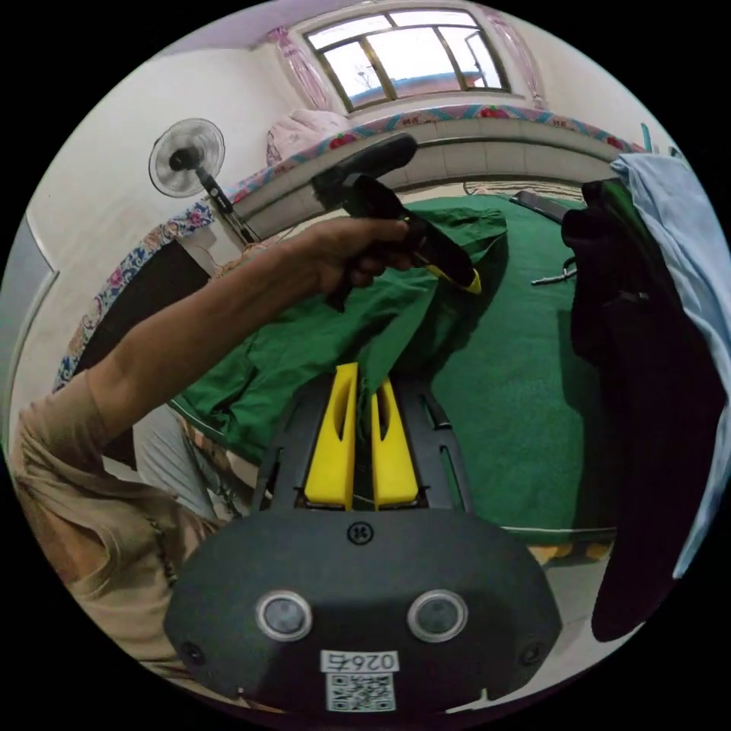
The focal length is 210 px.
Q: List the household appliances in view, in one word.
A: Fan
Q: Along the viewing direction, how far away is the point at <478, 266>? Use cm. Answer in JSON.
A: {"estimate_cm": 38.4}
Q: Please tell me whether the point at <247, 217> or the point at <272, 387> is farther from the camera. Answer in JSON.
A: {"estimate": "point at <247, 217>"}
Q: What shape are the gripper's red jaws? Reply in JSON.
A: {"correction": "The jaws are yellow, not red", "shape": "long and tapered"}
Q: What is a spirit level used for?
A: A spirit level is used to check whether a surface is level or upright.
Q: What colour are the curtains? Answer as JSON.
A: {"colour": "pink"}
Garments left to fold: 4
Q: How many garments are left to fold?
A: There are 4 garments left to fold.
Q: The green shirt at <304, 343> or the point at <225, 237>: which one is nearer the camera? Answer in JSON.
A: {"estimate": "green shirt at <304, 343>"}
